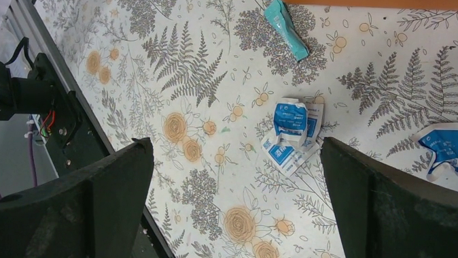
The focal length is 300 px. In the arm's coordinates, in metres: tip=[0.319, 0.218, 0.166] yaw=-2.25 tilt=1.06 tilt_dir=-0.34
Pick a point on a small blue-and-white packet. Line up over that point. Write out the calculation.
Small blue-and-white packet: at (444, 137)
Where the gripper would land: (324, 138)
Offset right in the image ≈ 0.098 m
Offset up in the image ≈ 0.001 m
Image right, in the arm's axes = (cos(yaw), sin(yaw)) = (cos(-2.25), sin(-2.25)) = (-0.628, -0.778)
Image up, in the arm's axes = (-sin(yaw), cos(yaw)) = (0.778, -0.628)
Move = offset right × image right + offset up × image up = 0.098 × (-0.628, -0.778) + 0.001 × (0.778, -0.628) = (-0.061, -0.077) m
Goal = tip + move = (0.319, 0.218) + (-0.061, -0.077) = (0.258, 0.141) m
Length of the move = √((-0.061)² + (-0.077)²) = 0.098 m
Lined up before the move (within 0.02 m)? 0.098 ≥ 0.02, so no
